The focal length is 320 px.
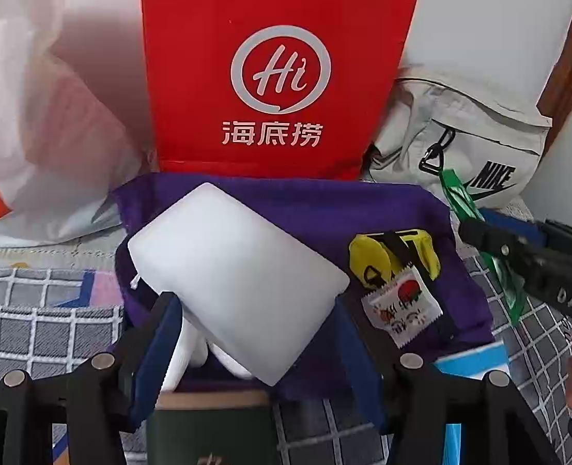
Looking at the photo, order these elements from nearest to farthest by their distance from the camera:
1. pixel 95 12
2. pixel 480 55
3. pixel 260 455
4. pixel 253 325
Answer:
pixel 253 325, pixel 260 455, pixel 95 12, pixel 480 55

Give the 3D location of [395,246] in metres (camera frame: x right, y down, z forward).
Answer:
(0.115, 0.015, 0.319)

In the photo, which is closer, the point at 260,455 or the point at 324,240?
the point at 260,455

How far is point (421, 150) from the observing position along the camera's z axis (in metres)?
0.352

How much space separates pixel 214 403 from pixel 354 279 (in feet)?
0.611

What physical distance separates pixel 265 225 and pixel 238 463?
140 millimetres

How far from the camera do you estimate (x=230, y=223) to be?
124 mm

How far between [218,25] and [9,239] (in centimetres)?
28.4

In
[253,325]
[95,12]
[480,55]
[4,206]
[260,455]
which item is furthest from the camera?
[480,55]

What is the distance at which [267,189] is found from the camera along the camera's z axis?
0.327 meters

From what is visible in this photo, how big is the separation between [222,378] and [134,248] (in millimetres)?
142

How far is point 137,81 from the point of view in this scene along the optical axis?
1.006ft

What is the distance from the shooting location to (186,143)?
28.4 centimetres

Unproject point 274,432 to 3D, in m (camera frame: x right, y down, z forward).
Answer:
(-0.004, 0.124, 0.169)

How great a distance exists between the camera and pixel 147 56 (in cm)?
20.7

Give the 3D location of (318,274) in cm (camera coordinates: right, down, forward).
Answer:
(1.3, 1.7, 12.6)

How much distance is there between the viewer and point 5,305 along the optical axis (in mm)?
208

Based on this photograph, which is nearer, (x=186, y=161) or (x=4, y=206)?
(x=4, y=206)

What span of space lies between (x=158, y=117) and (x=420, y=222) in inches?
12.01

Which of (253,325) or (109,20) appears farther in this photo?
(109,20)

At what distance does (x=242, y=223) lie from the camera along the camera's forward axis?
126 millimetres

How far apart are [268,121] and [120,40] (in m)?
0.194

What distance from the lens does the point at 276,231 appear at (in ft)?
0.428
